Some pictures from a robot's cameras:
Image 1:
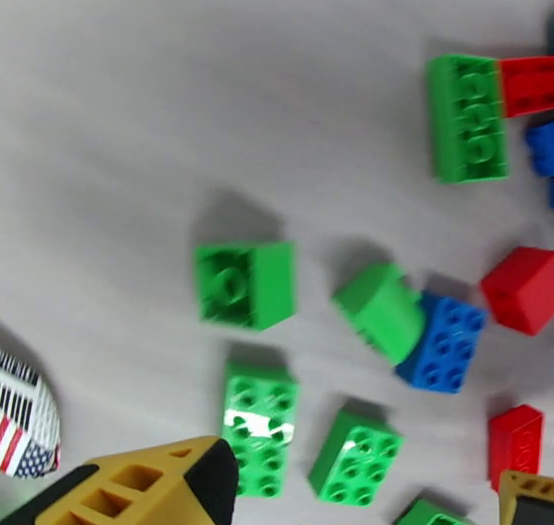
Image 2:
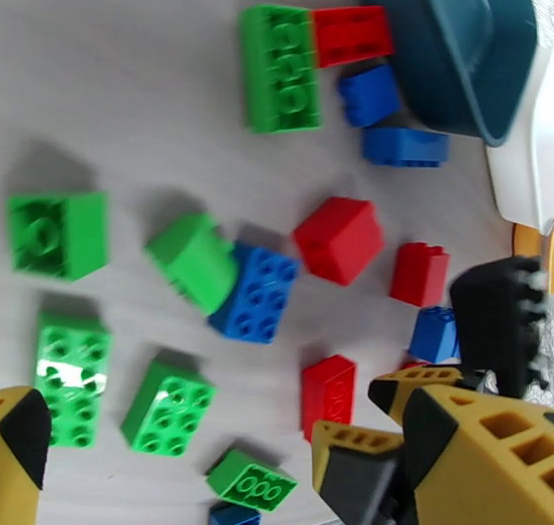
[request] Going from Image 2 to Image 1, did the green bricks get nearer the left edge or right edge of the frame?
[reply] Right edge.
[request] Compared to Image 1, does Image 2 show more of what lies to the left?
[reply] No.
